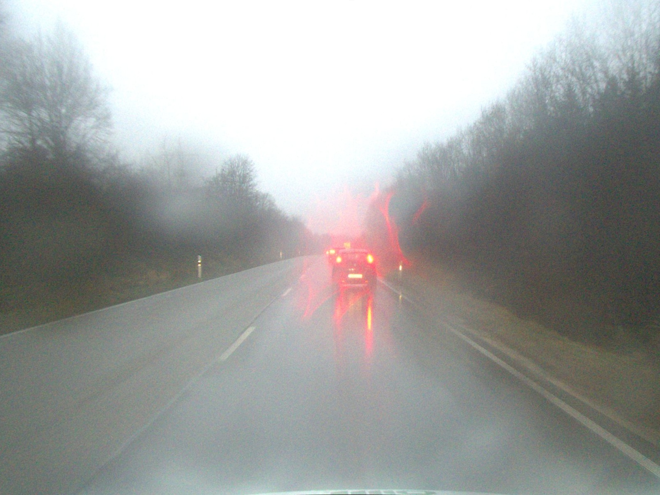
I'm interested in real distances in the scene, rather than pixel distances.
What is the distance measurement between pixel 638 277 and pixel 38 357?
48.5ft

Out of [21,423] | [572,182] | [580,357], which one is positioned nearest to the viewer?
[21,423]

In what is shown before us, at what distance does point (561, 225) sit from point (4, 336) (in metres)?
16.8

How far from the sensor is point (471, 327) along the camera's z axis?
13358 millimetres

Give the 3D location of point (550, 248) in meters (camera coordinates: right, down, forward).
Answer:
(6.68, 0.02, 20.03)

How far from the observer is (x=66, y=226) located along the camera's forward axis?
2571cm

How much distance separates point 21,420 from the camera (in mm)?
6067

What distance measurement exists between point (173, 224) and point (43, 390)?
1395 inches

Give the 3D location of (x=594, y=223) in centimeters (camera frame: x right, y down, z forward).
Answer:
(774, -66, 1927)

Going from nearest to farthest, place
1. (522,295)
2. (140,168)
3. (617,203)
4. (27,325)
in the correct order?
1. (27,325)
2. (617,203)
3. (522,295)
4. (140,168)

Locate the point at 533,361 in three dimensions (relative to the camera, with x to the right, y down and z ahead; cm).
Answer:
(296, 158, 962)

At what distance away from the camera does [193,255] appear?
30.7 metres

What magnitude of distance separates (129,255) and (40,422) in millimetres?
27905

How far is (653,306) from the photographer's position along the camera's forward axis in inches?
528

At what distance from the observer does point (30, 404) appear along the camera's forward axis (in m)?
6.73

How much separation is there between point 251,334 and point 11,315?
18.9 ft

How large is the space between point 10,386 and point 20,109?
65.9 ft

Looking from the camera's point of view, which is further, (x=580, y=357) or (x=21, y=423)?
(x=580, y=357)

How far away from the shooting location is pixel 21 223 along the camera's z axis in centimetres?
2073

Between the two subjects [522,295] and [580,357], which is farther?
[522,295]

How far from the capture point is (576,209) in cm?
2041

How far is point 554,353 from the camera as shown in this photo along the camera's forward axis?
9850 millimetres

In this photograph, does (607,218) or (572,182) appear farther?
(572,182)
